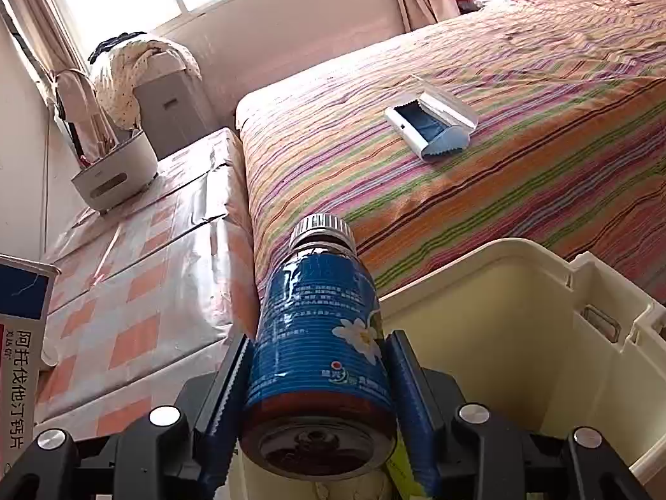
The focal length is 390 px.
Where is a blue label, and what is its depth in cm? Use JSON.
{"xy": [320, 331], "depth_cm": 10.7}
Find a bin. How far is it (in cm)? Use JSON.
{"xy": [547, 339], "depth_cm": 22.3}
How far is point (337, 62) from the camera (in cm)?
130.4
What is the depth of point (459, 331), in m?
0.244
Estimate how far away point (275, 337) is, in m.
0.110
